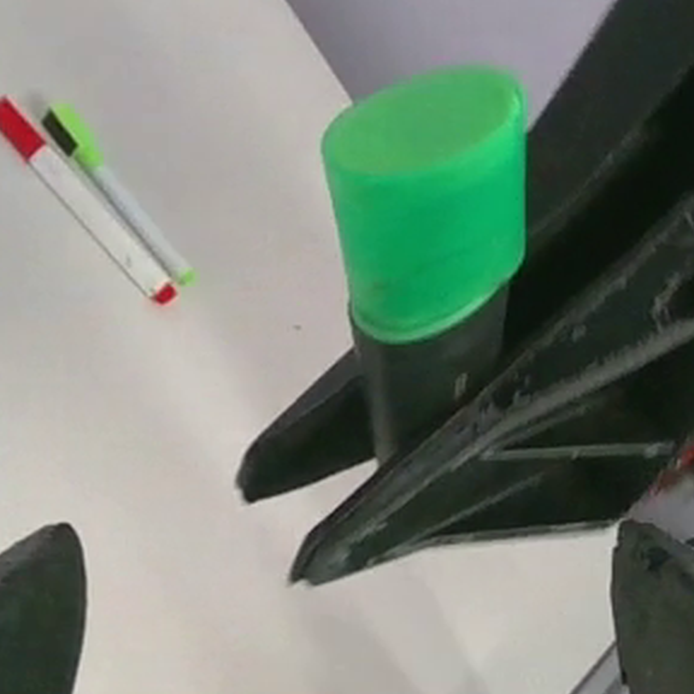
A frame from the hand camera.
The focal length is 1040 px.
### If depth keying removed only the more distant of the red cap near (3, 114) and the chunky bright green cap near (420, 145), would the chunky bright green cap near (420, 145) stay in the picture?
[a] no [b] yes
b

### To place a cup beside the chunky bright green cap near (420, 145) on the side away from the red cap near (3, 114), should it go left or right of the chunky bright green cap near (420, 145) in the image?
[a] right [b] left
a

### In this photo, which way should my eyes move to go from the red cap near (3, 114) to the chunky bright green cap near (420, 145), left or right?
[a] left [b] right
b

